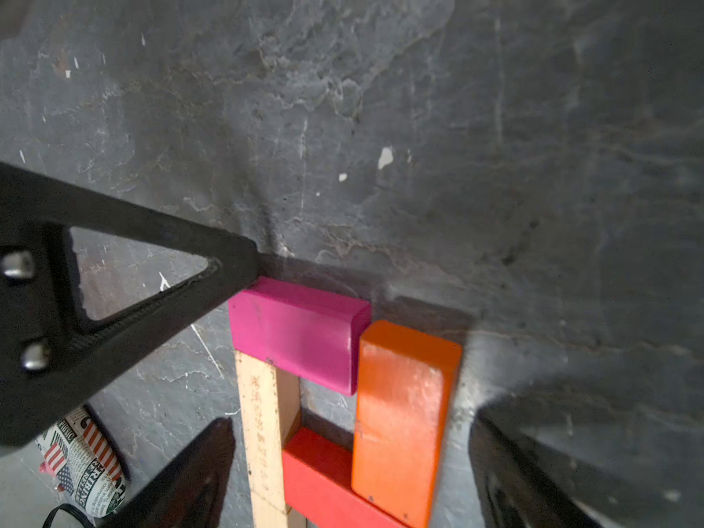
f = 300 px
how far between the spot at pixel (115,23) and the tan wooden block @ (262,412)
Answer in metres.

The distance is about 0.185 m.

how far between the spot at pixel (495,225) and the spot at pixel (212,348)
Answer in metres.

The distance is about 0.154 m.

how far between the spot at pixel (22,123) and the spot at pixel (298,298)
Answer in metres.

The distance is about 0.294 m.

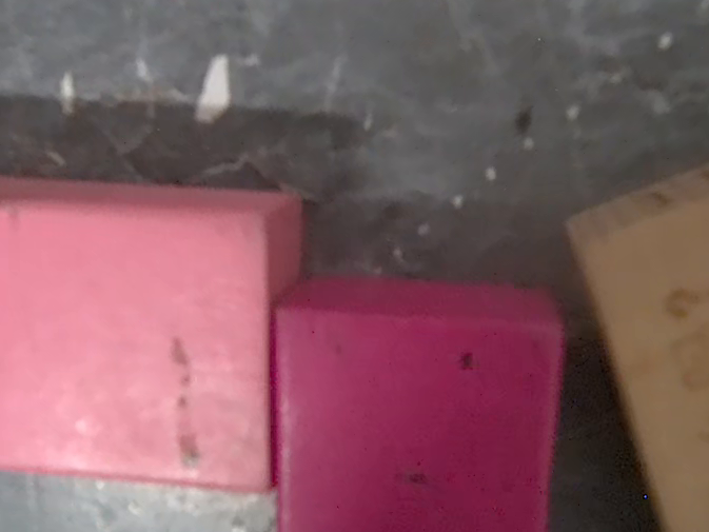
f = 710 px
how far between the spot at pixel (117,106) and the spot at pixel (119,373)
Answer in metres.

The distance is about 0.029 m.

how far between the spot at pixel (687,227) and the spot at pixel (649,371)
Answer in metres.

The distance is about 0.014 m.

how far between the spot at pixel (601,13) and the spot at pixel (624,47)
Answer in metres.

The distance is about 0.004 m.

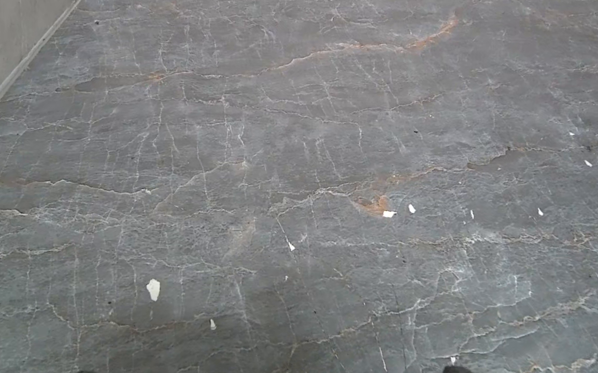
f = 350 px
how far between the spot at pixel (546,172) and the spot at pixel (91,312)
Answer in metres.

The distance is about 0.263 m.

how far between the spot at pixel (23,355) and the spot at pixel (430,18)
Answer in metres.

The distance is about 0.361 m.

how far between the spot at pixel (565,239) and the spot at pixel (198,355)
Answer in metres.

The distance is about 0.196 m.

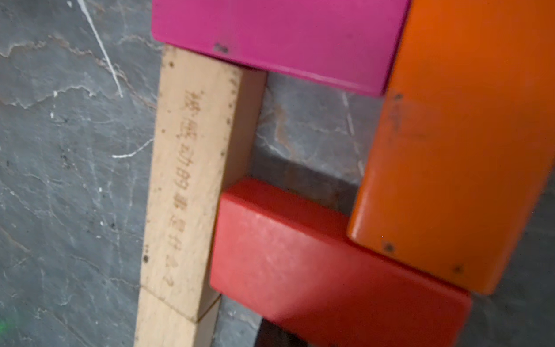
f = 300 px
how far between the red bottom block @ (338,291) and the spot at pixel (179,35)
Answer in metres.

The distance is about 0.069 m.

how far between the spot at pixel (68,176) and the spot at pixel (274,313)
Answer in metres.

The distance is about 0.109 m.

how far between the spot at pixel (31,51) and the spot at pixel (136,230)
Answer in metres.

The distance is about 0.082 m.

